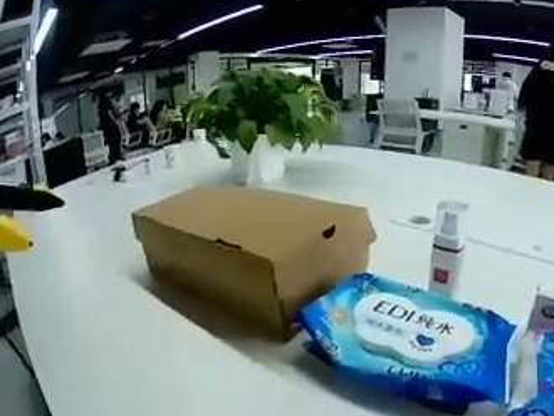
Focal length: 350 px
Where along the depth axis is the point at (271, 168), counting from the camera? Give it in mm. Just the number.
901

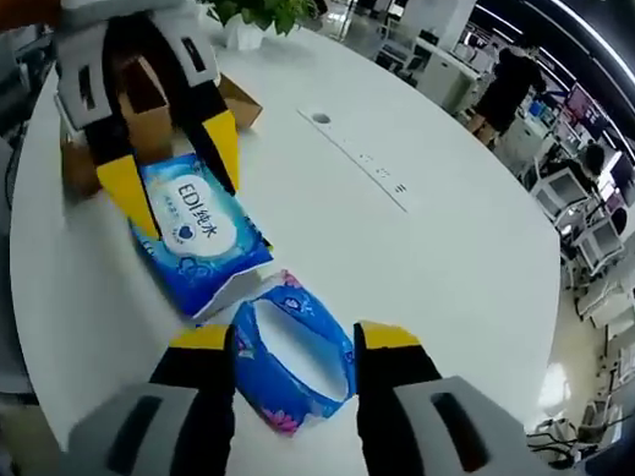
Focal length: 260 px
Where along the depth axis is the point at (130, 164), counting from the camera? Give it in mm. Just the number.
97

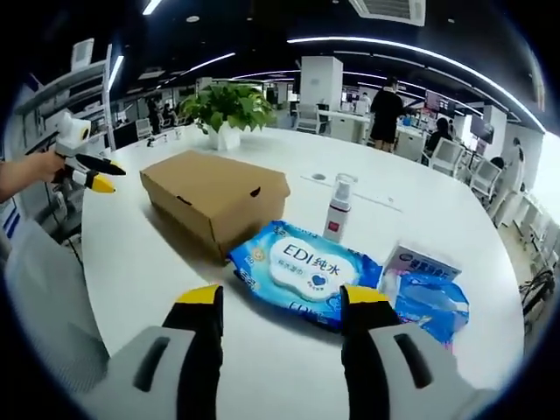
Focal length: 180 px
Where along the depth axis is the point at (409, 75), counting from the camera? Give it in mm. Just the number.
3498

